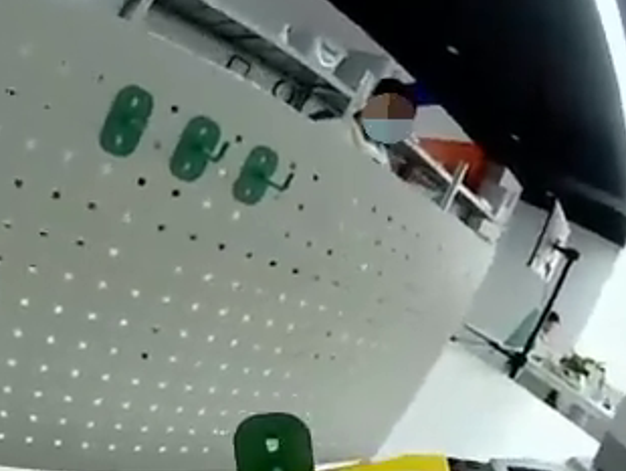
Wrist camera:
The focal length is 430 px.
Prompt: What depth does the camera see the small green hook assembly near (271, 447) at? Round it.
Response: About 0.1 m

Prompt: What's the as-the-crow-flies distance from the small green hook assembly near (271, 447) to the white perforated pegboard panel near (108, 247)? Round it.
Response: About 0.2 m

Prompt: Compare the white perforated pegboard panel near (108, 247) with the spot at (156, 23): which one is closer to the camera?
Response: The white perforated pegboard panel near (108, 247)

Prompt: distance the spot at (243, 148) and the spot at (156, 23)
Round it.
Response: About 2.6 m

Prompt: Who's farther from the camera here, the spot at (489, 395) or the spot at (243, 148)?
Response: The spot at (489, 395)

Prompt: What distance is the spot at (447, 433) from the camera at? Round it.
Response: About 0.9 m

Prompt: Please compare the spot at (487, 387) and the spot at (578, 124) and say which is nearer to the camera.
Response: The spot at (487, 387)

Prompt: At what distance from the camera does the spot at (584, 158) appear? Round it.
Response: About 3.7 m

